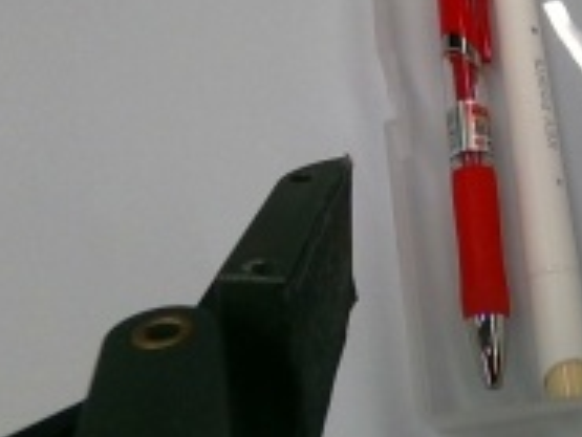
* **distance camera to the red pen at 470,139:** 0.173m
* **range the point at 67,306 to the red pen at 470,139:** 0.114m
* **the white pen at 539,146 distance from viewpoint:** 0.166m
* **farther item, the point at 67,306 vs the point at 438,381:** The point at 67,306
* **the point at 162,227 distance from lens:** 0.198m
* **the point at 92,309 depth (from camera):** 0.194m
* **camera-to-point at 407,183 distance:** 0.185m
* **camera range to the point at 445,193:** 0.181m
